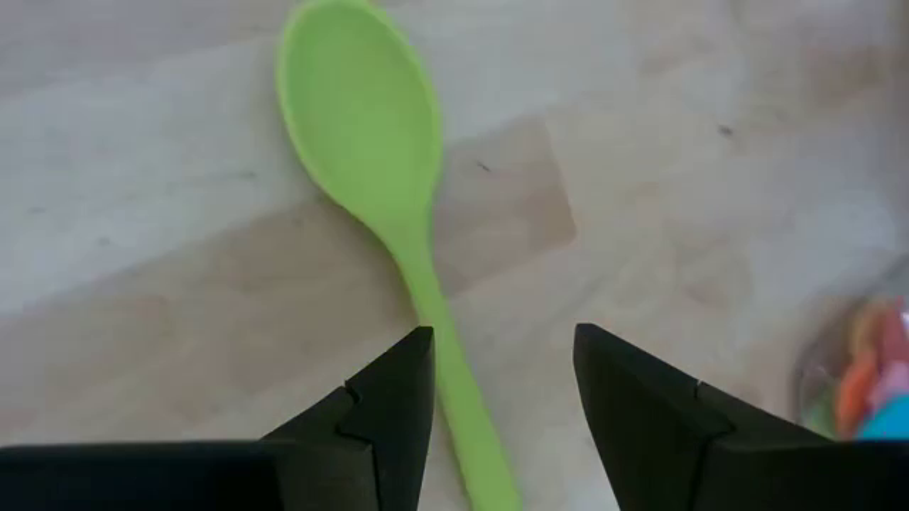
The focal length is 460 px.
* **fingertip distance (the green spoon at (x=385, y=200)):** 54 mm
